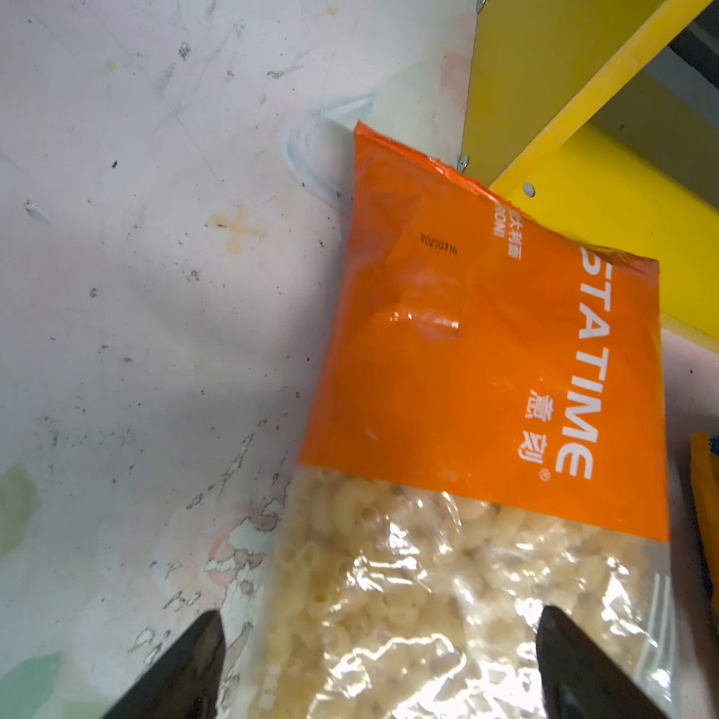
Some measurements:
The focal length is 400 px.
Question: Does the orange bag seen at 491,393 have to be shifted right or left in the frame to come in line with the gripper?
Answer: left

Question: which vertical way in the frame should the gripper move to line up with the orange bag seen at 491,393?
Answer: up

